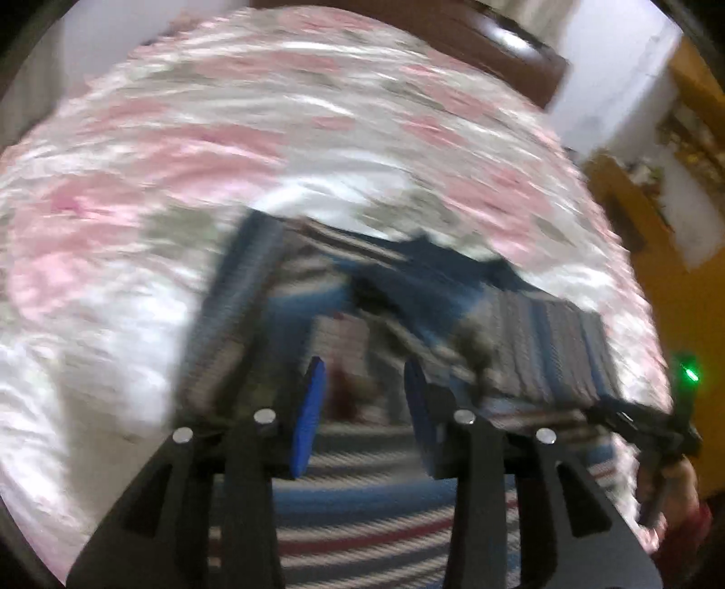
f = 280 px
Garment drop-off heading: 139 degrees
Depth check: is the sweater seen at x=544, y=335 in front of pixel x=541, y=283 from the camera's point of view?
yes
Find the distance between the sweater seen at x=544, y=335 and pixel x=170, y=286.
40.8 cm
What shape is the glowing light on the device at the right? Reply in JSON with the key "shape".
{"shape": "round"}
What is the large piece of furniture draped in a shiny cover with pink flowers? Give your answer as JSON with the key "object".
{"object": "bed"}
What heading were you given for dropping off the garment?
The drop-off heading is 139 degrees.
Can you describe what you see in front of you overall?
A rumpled striped knit garment is lying on a bed with a shiny, floral-patterned cover. Dark gripper fingers reach in from the bottom of the view, and at the right a hand holds another dark device with a green light. Some wooden furniture is visible in the background on the right.
